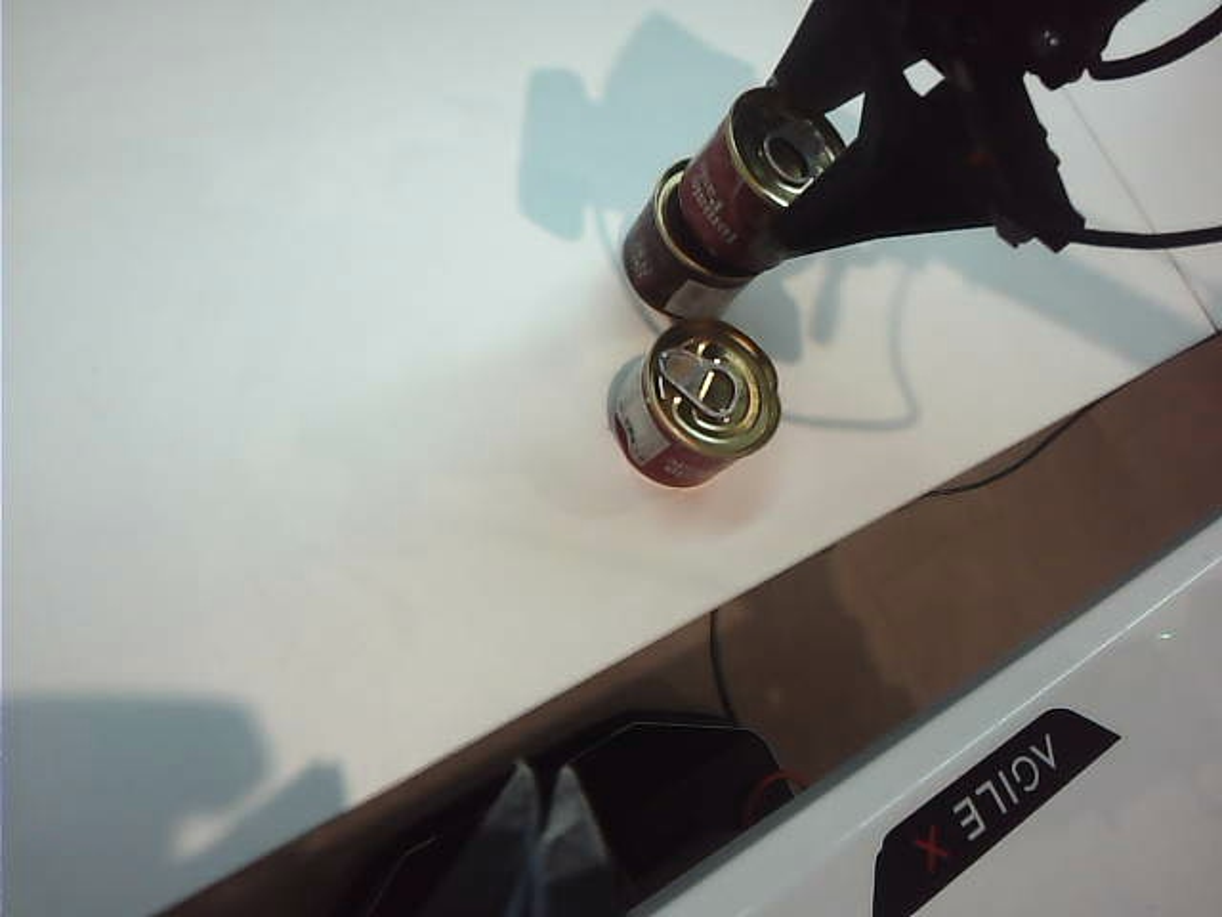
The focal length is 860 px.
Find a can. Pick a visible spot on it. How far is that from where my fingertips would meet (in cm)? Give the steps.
Where the fingertips would meet: at (542, 808), depth ≈ 9.5 cm
Can: at (697, 402), depth ≈ 30.2 cm
Forward = object depth − fingertip depth = 30.2 − 9.5 = 20.7 cm
Right of the fingertips ≈ 3.4 cm
Down from the fingertips ≈ -5.8 cm
Straight-line distance = √(forward² + right² + down²) = √(20.7² + 3.4² + (-5.8)²) = 21.8 cm
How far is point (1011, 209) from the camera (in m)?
0.225
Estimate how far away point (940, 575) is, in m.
1.317
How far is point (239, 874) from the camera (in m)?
0.245
